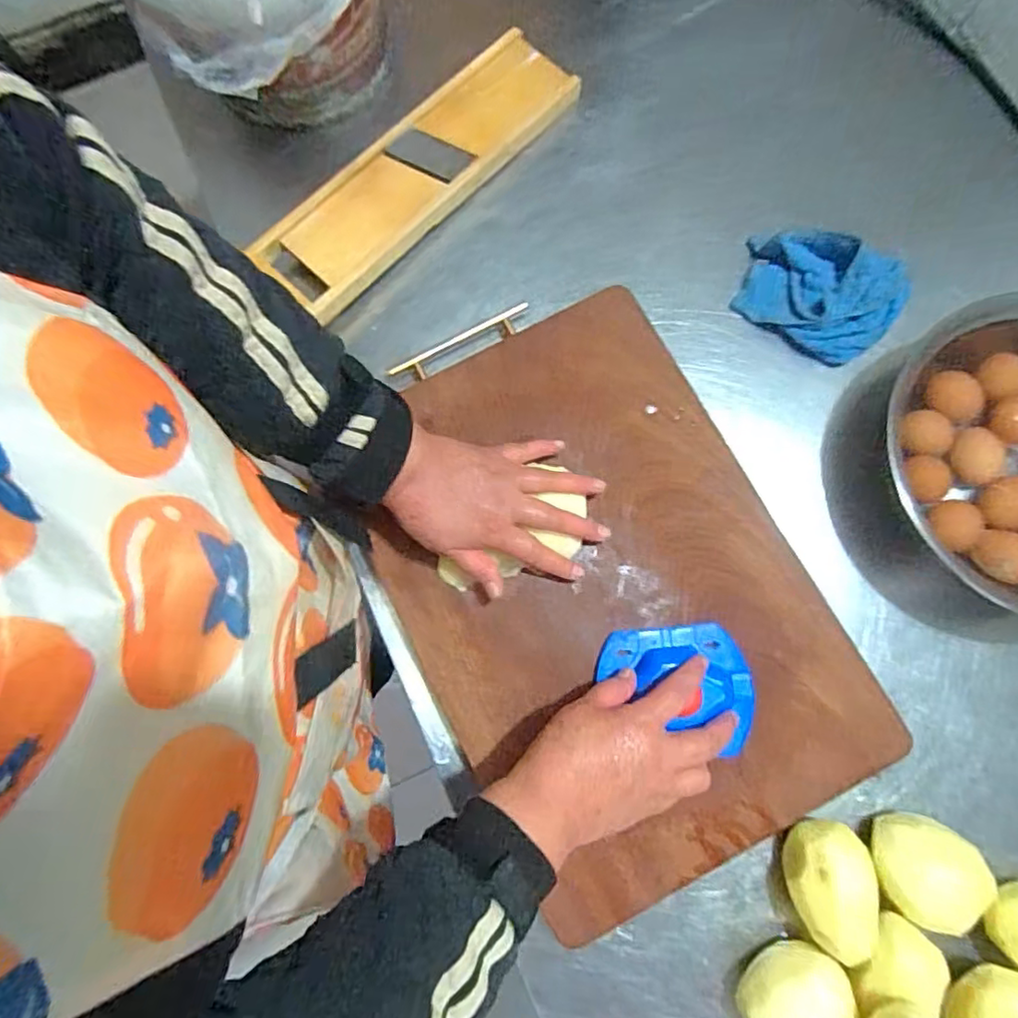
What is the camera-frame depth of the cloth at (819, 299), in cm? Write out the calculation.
Edge pixels: (747, 244), (893, 324)
Real size across the view ≈ 16.0 cm
Apparent size = √((893 − 747)² + (324 − 244)²) = 166 px
Focal length ≈ 610 px
Distance = focal length × real size / apparent size = 610 × 16.0 / 166 = 58.8 cm
